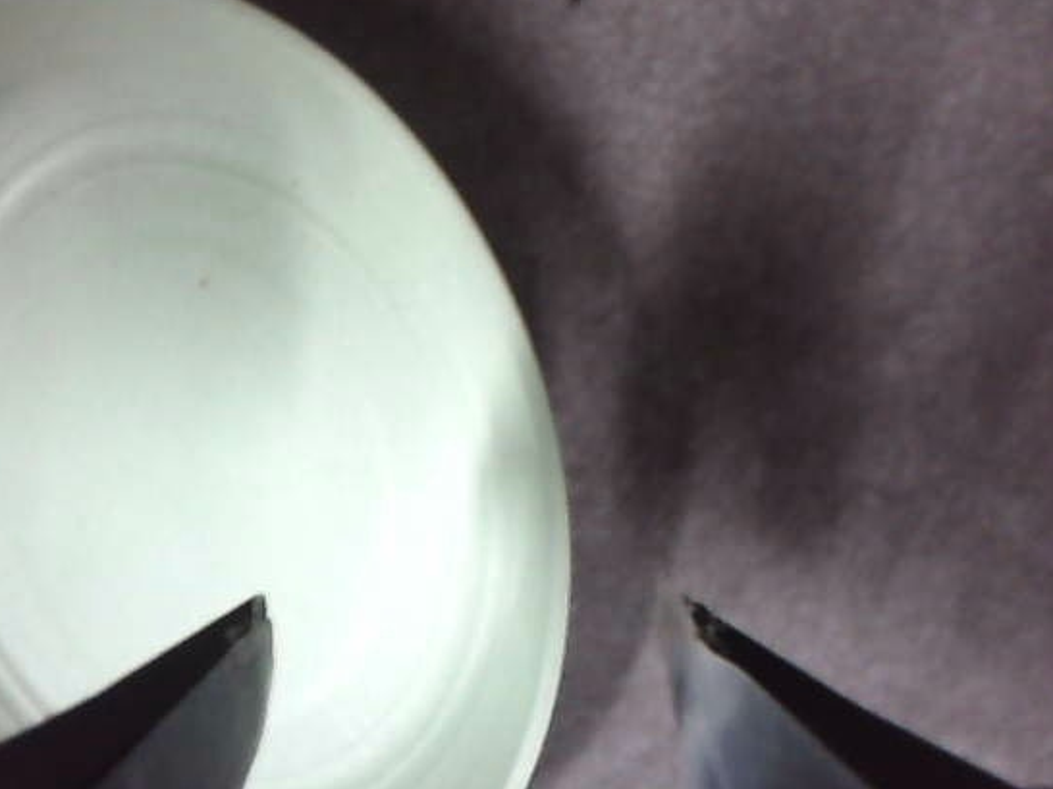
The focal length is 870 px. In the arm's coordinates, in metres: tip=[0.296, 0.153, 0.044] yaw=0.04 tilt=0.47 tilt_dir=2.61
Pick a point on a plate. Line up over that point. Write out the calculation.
Plate: pixel (189, 355)
Where the gripper would land: (515, 587)
Offset right in the picture: about -0.073 m
Offset up in the picture: about 0.039 m
Picture right, in the arm's axes = (cos(yaw), sin(yaw)) = (cos(0.04), sin(0.04)) = (0.999, 0.040)
Picture up, in the arm's axes = (-sin(yaw), cos(yaw)) = (-0.040, 0.999)
Move = offset right * picture right + offset up * picture up = -0.073 * (0.999, 0.040) + 0.039 * (-0.040, 0.999) = (-0.074, 0.036) m
Target = tip + move = (0.296, 0.153) + (-0.074, 0.036) = (0.222, 0.189) m
Length of the move = sqrt((-0.074)^2 + 0.036^2) = 0.082 m
Lined up to begin with (within 0.02 m)? 0.082 >= 0.02, so no
